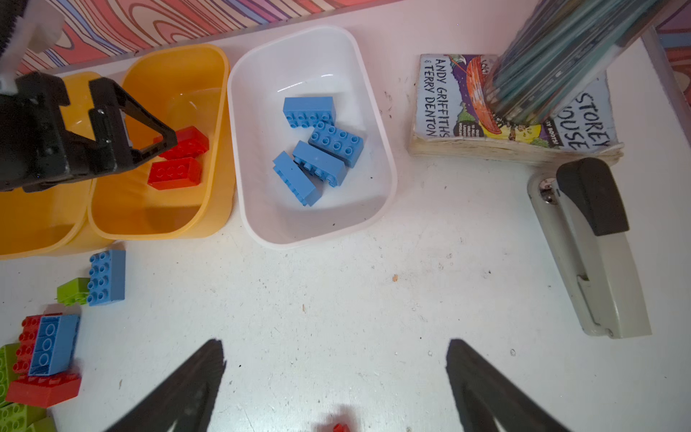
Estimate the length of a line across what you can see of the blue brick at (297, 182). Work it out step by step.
Real span ≈ 6.9 cm
Opposite edges: (276, 158), (315, 202)
Span in pixels = √((315 - 276)² + (202 - 158)²) = 59 px
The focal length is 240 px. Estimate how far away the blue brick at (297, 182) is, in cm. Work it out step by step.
Distance = focal length · real span / span in pixels = 240 · 6.9 / 59 = 28.1 cm
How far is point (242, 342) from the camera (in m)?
0.28
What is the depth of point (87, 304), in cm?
33.3
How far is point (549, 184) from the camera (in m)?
0.26
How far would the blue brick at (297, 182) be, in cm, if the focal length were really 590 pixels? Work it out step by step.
Distance = focal length · real span / span in pixels = 590 · 6.9 / 59 = 69.0 cm
